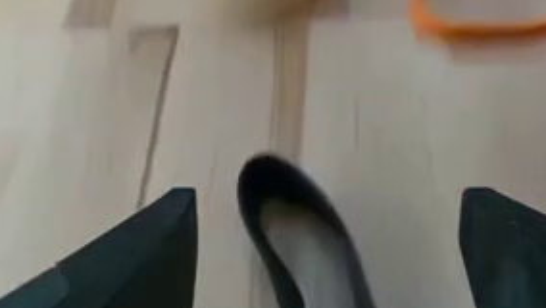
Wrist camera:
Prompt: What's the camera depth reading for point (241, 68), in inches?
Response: about 7.8 inches

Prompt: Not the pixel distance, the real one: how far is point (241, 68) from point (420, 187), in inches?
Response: about 2.7 inches

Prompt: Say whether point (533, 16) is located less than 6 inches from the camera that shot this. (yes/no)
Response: no

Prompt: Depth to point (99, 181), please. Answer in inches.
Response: about 7.2 inches

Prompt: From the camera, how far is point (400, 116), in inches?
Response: about 7.2 inches

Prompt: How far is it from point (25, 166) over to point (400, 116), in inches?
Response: about 4.5 inches

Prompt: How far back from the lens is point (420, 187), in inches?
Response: about 6.7 inches

